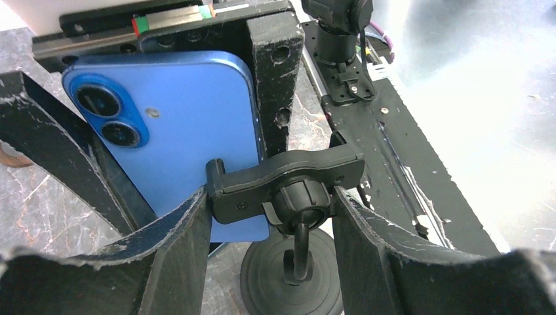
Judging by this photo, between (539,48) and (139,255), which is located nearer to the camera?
(139,255)

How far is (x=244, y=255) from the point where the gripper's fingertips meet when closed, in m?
0.192

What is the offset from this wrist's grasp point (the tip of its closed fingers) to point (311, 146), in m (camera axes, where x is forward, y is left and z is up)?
(0.238, -0.042, 0.035)

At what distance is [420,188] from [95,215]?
400 mm

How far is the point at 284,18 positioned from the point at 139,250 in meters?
0.093

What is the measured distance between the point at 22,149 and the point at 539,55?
0.649 m

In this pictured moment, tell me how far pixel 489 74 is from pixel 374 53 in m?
0.180

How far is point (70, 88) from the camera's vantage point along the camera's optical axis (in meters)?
0.102

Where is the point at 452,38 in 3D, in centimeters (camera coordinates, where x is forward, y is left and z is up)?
(49.1, -29.7, 20.9)

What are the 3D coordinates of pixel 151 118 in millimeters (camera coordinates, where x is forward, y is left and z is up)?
(117, 54, 16)

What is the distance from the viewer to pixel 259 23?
0.107 metres

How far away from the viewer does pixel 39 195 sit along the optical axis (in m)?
0.360

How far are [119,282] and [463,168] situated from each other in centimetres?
40.4

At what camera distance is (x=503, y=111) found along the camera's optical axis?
40.5 cm

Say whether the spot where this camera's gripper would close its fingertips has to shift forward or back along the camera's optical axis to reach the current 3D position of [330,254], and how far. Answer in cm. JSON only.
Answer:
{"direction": "forward", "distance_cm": 16.2}

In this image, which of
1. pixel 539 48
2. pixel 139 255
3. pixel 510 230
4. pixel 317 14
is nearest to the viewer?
pixel 139 255

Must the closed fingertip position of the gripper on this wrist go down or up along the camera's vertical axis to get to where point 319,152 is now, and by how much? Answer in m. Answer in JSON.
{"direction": "up", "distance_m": 0.021}

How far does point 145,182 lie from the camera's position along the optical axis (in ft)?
0.486

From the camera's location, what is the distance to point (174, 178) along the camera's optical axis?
14.7cm

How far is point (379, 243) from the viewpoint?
78 mm

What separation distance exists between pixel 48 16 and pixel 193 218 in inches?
3.32

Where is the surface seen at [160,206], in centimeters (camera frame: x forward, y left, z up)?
(16.6, 7.2, -2.8)

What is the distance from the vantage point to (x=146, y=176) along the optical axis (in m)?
0.144

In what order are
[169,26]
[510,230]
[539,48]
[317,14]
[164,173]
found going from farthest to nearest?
1. [539,48]
2. [317,14]
3. [510,230]
4. [164,173]
5. [169,26]

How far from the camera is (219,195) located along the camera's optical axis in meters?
0.122

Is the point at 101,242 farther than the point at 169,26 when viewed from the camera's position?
Yes

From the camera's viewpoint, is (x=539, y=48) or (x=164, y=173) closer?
(x=164, y=173)
